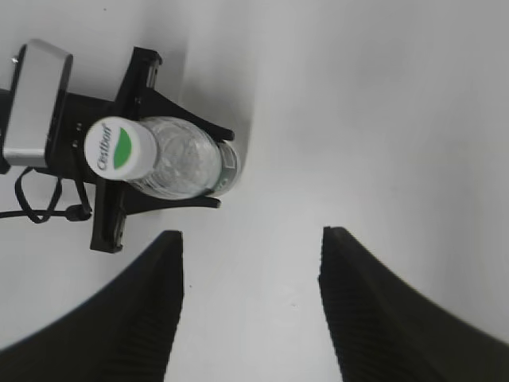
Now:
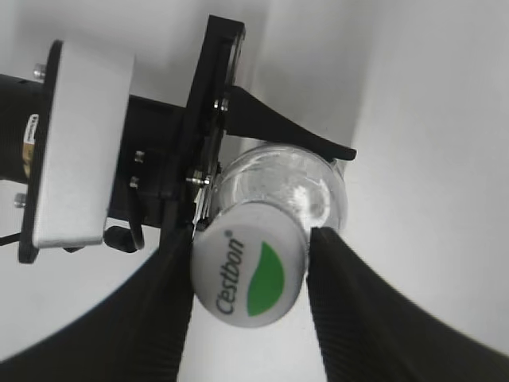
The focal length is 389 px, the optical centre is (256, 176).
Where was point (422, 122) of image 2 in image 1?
[296, 123]
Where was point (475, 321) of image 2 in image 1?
hidden
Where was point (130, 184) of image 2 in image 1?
[73, 145]
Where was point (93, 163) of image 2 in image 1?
[39, 108]
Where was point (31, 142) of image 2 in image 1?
[11, 123]
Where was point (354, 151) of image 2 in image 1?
[231, 132]
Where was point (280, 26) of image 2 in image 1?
[197, 62]
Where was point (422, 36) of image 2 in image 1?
[290, 65]
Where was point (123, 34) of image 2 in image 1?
[89, 71]
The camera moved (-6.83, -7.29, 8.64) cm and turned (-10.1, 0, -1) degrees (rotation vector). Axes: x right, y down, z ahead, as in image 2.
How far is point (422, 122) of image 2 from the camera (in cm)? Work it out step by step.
Same point in image 1: (296, 123)
Lens distortion: small
Corrected for the turn = (296, 123) rotated by (10.1, 0, 1) degrees = (299, 51)
Disparity in x = 299 − 422 = -123 px
Pixels from centre = 299 − 256 = 43 px
Depth = (focal length × move right − pixels from centre × move ahead) / disparity = (389 × (-6.83) − 43 × 8.64) / (-123) = (-2656.87 − 371.52) / (-123) = -3028.39 / (-123) = 24.6 cm
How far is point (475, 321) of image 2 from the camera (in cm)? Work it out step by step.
Same point in image 1: hidden, so can't triangulate
Depth by eye ≈ 26.9 cm
